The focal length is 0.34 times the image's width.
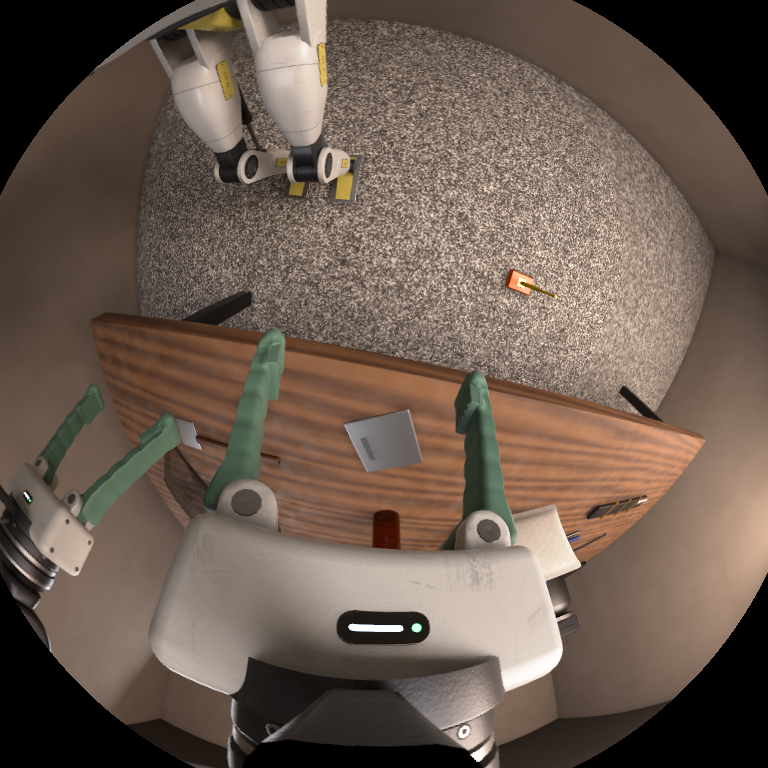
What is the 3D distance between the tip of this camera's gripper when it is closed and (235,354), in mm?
326

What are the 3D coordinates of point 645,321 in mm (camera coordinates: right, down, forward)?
(1771, -423, 1064)

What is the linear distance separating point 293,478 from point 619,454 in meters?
0.942

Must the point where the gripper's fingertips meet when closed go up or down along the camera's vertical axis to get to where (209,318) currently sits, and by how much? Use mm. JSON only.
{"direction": "up", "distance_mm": 227}

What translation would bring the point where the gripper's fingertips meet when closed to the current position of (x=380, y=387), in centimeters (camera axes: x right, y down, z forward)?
(0.1, 1.6, 24.2)

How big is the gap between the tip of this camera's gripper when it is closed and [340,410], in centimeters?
28.1

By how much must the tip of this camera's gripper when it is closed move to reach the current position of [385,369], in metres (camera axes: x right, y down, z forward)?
(0.009, -0.013, 0.227)

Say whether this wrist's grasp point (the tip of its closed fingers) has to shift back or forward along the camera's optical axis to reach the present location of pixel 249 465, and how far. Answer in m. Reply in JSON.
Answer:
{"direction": "back", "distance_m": 0.100}

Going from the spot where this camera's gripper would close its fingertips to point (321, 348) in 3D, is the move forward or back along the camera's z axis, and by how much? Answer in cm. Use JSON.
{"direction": "forward", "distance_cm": 24.2}

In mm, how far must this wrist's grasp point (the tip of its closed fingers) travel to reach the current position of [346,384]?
246

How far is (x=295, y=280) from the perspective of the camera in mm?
1048

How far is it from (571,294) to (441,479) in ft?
3.928

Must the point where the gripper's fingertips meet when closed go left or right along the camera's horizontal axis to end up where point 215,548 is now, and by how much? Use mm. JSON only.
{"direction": "left", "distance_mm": 30}

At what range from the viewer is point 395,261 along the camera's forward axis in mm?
1013

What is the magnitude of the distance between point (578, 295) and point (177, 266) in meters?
2.133

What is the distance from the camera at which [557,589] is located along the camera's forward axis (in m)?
1.089

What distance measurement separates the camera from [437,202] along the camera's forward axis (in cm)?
87.3

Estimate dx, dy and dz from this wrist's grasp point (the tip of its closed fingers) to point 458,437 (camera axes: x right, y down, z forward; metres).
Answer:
(0.150, 0.113, 0.300)

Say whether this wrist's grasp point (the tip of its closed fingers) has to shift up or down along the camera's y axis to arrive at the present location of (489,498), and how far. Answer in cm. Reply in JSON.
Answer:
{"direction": "down", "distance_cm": 5.4}

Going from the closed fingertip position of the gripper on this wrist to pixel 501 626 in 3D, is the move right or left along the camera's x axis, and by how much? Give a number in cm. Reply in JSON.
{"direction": "right", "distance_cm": 3.3}
